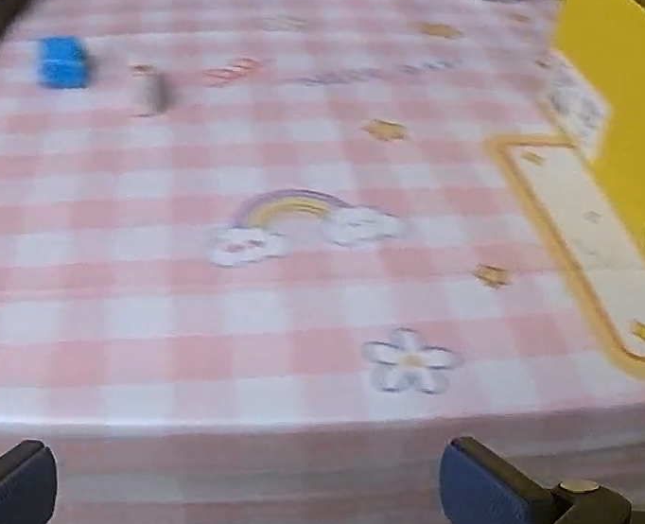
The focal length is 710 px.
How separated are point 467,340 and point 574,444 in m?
0.068

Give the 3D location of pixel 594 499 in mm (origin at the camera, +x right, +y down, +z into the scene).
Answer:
(40, 34, 94)

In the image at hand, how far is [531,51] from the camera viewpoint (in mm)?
575

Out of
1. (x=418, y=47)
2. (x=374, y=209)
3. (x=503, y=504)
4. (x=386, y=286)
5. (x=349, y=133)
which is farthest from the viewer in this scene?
(x=418, y=47)

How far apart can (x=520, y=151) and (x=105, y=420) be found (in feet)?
1.010

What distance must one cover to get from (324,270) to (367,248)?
29 millimetres

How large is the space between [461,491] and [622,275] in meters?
0.267

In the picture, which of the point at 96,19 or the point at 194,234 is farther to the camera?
the point at 96,19

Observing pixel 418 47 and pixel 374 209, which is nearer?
pixel 374 209

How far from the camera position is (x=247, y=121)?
1.434ft

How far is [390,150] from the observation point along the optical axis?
1.397 ft

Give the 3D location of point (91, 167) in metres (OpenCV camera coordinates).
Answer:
(-0.131, -0.054, 0.387)

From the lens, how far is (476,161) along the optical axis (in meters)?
0.426

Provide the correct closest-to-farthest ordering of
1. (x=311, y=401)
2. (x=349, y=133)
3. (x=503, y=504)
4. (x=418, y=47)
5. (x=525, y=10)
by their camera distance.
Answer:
(x=503, y=504)
(x=311, y=401)
(x=349, y=133)
(x=418, y=47)
(x=525, y=10)

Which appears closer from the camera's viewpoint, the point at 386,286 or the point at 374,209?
the point at 386,286

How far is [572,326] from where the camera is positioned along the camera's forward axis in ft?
1.061

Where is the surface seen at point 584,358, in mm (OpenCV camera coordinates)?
(122, 43, 309)

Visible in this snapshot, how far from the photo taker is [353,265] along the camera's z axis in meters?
0.342

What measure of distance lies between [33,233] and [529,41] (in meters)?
0.457

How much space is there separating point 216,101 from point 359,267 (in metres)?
0.182

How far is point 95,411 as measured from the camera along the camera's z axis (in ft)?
0.861

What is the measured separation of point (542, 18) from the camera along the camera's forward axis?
0.647 m

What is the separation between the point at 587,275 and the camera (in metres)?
0.354
